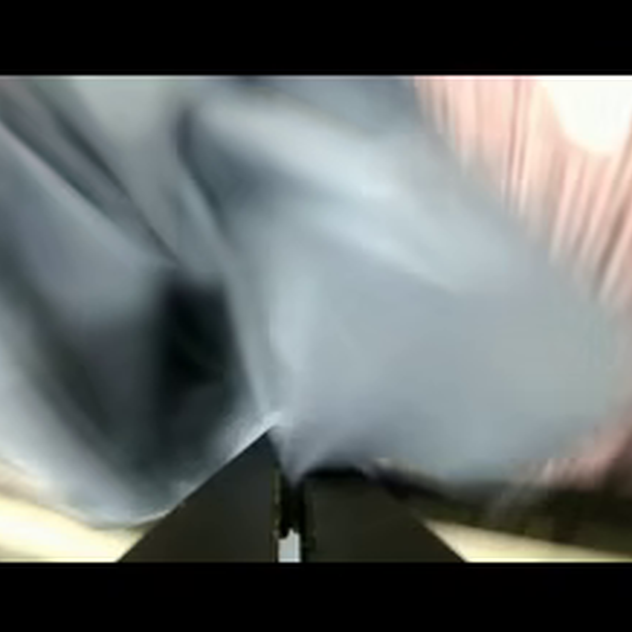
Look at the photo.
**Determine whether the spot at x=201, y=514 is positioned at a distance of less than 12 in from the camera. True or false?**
True

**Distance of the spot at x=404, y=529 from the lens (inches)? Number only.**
5.0

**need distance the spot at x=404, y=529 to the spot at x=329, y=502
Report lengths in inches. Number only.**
0.7

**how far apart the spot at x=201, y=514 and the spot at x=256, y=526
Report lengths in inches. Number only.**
0.4

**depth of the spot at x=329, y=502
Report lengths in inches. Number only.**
5.5

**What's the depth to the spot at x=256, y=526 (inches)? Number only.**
5.1

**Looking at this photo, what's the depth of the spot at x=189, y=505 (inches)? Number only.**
5.2

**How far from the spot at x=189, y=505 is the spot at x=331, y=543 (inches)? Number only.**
1.2

